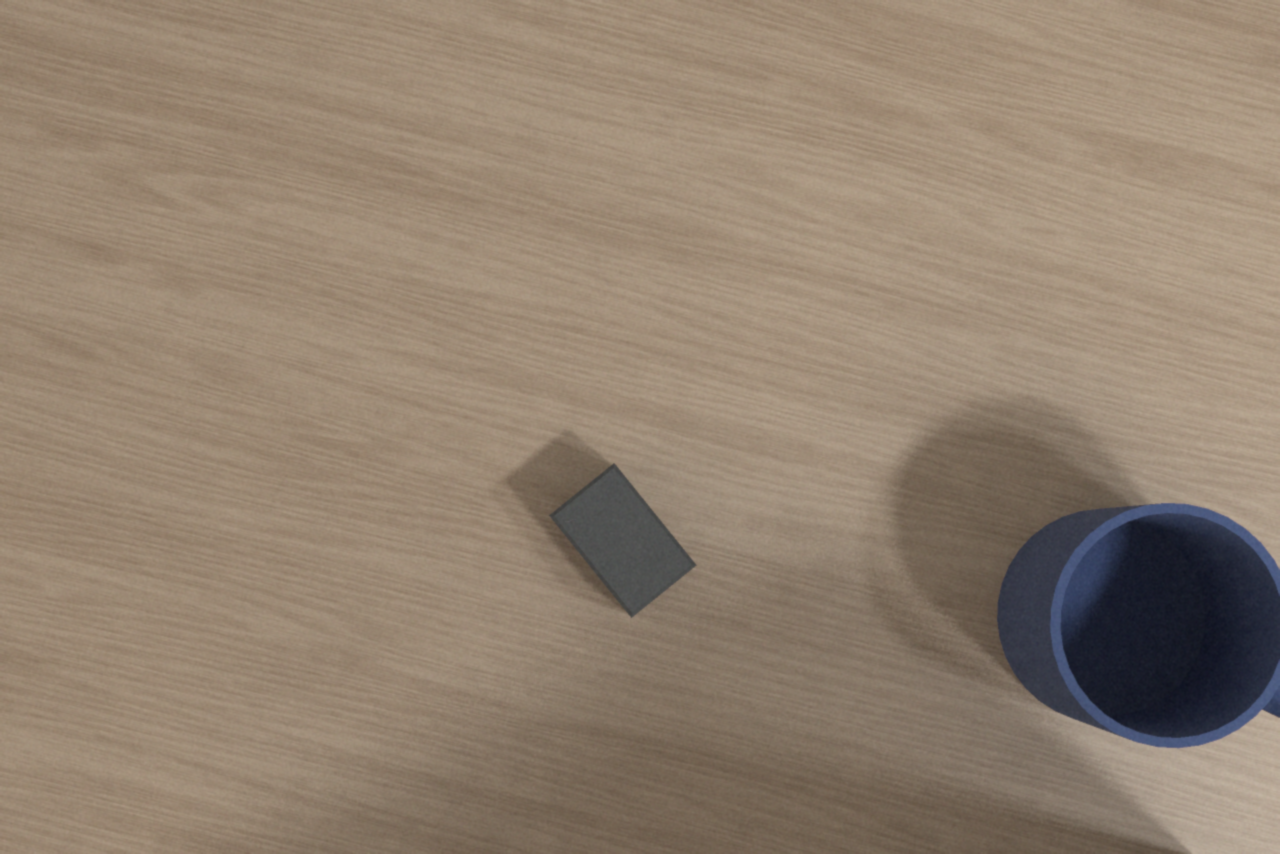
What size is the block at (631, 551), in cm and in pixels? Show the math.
Physical size: about 4.2 cm
Opposite edges: (581, 489), (663, 591)
Size in the image = sqrt((663 - 581)^2 + (591 - 489)^2) = 131 px
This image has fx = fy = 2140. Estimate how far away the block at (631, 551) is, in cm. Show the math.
Depth = focal length * physical size / size in the image = 2140 * 4.2 / 131 = 68.6 cm
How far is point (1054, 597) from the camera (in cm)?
63.3
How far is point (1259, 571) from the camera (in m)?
0.644
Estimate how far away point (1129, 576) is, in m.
0.719
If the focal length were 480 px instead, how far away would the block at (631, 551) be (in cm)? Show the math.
Depth = focal length * physical size / size in the image = 480 * 4.2 / 131 = 15.4 cm
